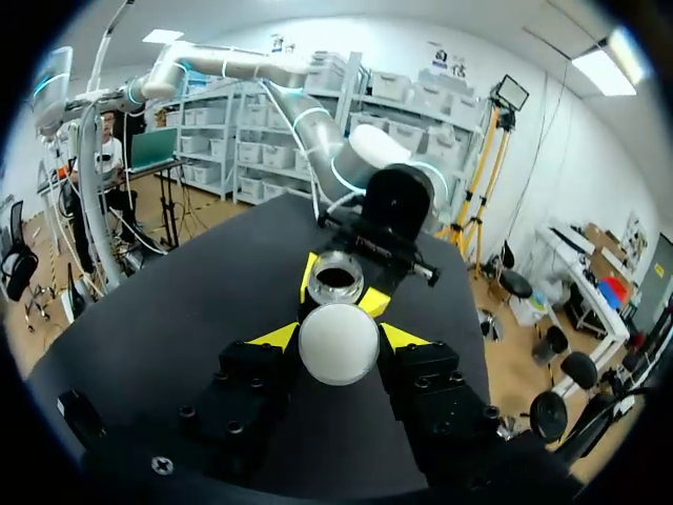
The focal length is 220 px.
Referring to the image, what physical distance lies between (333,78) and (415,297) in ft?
6.508

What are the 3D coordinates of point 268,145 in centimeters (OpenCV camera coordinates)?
(-70.9, -100.0, 191.6)

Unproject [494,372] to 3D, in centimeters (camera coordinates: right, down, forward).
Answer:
(104.6, 85.0, 105.9)

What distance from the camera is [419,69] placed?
1.621 meters

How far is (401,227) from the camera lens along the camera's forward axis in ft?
0.729

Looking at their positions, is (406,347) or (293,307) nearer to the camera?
(406,347)

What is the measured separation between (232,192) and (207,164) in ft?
1.935

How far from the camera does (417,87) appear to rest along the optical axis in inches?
54.17

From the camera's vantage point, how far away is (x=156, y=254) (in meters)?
0.908

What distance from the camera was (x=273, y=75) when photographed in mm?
443

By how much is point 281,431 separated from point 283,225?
0.516 m

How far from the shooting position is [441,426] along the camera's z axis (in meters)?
0.043

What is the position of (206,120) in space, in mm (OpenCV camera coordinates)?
(-1729, -1640, 2103)

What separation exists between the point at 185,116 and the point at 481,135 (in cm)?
363.9

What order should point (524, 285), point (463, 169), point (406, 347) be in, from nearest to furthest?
point (406, 347)
point (524, 285)
point (463, 169)

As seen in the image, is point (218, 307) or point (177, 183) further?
point (177, 183)

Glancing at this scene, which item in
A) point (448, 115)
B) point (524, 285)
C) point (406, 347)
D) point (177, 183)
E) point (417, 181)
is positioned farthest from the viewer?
point (177, 183)

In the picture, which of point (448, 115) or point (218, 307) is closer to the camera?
point (218, 307)

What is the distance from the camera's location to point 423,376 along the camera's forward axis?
0.220ft

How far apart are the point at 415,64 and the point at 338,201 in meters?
2.315

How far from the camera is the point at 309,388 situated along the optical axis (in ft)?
0.799

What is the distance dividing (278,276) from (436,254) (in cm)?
47.3

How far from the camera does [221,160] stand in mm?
2228
